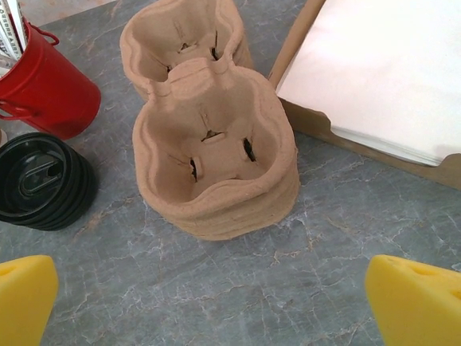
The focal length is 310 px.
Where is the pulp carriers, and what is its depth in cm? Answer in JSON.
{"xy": [210, 151], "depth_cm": 24.7}
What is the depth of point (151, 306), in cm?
27.9
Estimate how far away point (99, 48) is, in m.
0.45
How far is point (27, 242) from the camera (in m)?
0.35
